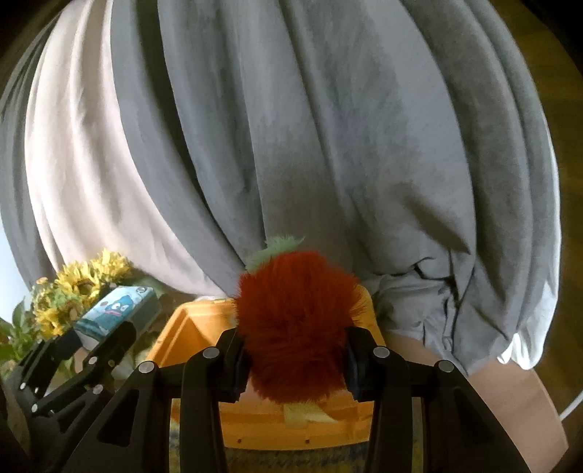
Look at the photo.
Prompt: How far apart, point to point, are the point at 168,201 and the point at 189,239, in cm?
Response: About 7.6 centimeters

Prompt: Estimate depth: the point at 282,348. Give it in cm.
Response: About 8.7 centimeters

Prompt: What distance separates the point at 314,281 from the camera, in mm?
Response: About 100 millimeters

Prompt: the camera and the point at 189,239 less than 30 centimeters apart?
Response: No

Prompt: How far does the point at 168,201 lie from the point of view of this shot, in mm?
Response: About 317 millimeters

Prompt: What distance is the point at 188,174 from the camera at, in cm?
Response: About 30.0 centimeters

